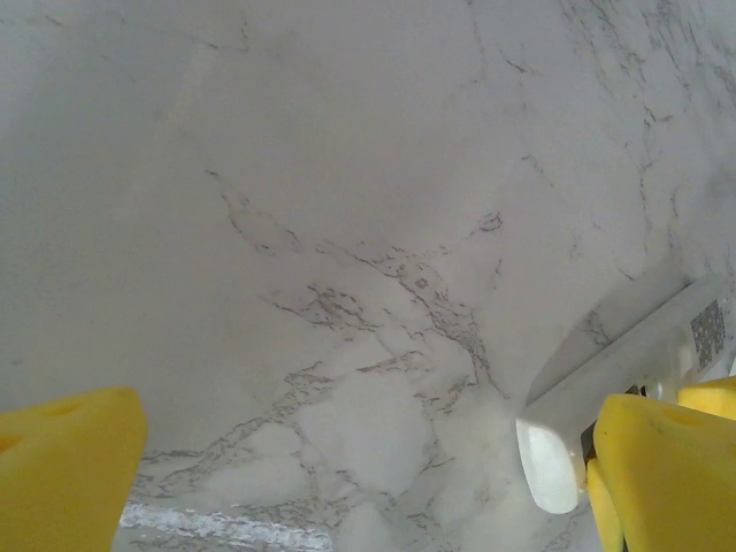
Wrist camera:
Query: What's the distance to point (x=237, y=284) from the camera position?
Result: 14.0 cm
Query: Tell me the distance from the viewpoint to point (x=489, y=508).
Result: 19.8 cm
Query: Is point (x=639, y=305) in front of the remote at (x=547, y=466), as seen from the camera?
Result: No
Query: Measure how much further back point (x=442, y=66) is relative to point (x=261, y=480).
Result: 3.1 cm
